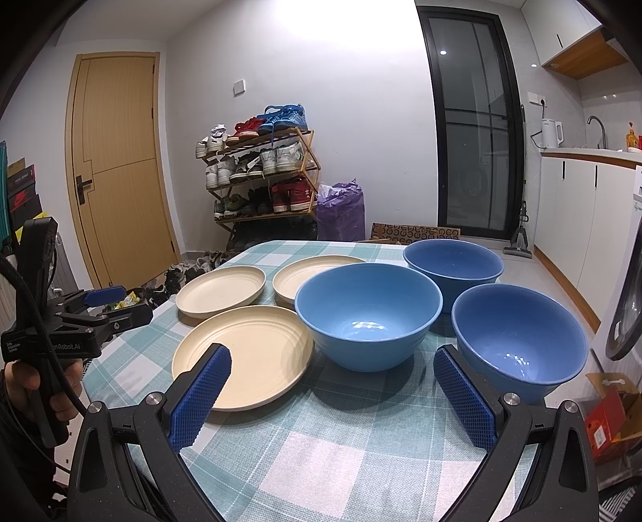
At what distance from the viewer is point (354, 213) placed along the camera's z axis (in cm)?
117.4

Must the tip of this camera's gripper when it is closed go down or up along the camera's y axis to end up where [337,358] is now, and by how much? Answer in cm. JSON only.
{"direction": "down", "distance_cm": 4.5}

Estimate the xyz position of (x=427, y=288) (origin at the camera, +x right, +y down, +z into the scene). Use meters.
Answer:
(0.117, 0.013, 0.286)

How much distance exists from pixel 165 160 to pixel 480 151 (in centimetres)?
268.0

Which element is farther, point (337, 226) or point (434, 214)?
point (434, 214)

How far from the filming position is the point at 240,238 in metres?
1.466

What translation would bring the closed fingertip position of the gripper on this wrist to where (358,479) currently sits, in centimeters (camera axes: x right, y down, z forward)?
(2.1, 13.5, 2.8)

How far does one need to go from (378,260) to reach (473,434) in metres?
0.521

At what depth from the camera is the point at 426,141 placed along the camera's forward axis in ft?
3.511

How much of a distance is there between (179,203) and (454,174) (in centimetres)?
237.4

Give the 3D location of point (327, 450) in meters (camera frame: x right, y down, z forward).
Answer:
(-0.005, 0.159, 0.187)

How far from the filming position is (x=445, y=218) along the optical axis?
1.817 meters

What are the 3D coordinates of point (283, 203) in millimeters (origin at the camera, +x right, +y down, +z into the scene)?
(-258, -388, 1228)

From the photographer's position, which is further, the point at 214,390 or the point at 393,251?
the point at 393,251

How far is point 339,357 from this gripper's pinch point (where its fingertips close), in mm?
114

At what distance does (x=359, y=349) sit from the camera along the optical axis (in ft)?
0.692

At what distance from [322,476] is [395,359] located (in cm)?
13.3

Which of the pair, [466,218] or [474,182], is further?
[466,218]

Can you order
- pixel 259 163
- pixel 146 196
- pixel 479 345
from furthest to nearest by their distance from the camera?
1. pixel 146 196
2. pixel 259 163
3. pixel 479 345

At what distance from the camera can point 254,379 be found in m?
0.269

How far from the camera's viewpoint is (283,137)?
1178mm

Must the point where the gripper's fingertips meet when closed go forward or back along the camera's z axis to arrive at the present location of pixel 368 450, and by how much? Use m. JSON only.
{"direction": "forward", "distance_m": 0.054}

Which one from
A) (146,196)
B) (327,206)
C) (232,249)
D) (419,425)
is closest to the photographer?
(419,425)

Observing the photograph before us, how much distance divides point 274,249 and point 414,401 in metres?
0.587

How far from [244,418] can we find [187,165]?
2132mm

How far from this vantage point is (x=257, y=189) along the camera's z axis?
136.4 centimetres

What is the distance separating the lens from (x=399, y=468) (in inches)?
6.36
